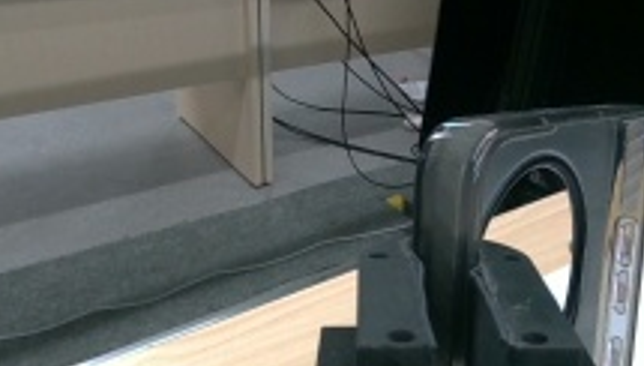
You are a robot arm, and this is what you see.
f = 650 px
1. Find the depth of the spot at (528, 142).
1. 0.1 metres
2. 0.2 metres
1.
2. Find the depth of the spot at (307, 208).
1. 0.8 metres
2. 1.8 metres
2.
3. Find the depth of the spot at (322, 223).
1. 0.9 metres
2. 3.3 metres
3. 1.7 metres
3.
